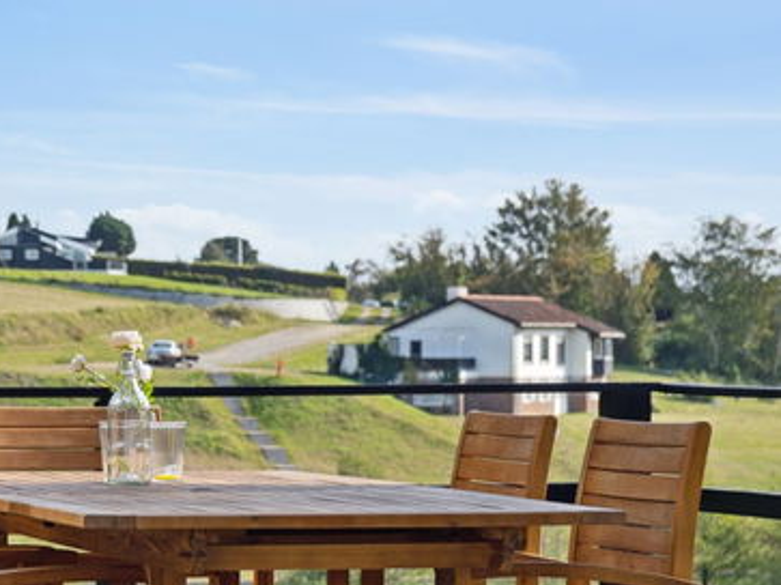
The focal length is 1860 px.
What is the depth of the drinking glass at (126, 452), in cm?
360.7
